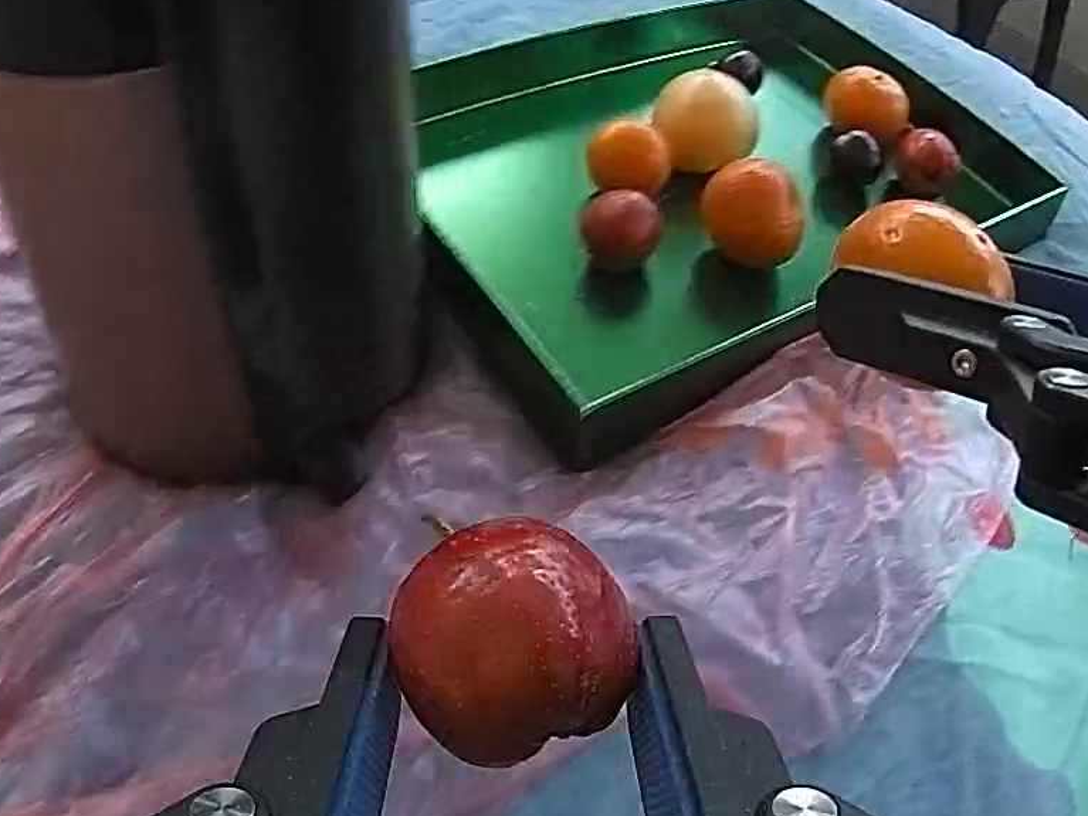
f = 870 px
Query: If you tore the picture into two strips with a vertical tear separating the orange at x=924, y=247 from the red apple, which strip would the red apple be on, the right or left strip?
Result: left
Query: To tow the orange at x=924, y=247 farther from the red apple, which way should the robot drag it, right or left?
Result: right
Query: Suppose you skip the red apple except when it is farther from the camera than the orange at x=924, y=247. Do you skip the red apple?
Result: yes
